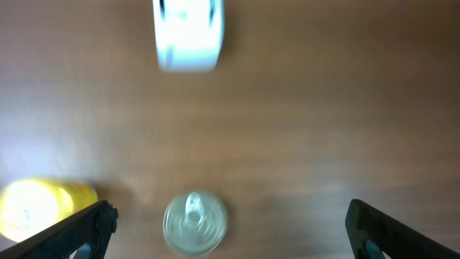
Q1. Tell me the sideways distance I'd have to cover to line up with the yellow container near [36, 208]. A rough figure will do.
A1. Looks like 17 cm left.

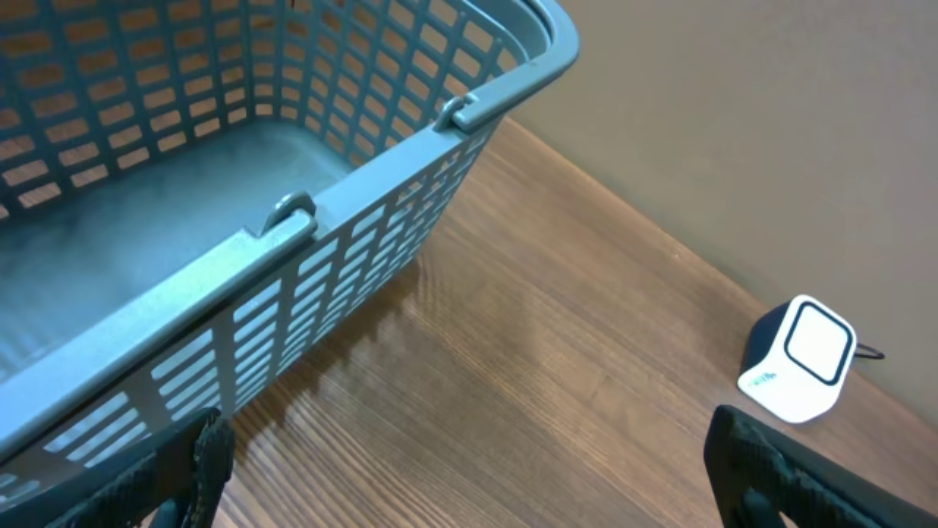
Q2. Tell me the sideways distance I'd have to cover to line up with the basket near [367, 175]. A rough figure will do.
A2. Looks like 4 cm left.

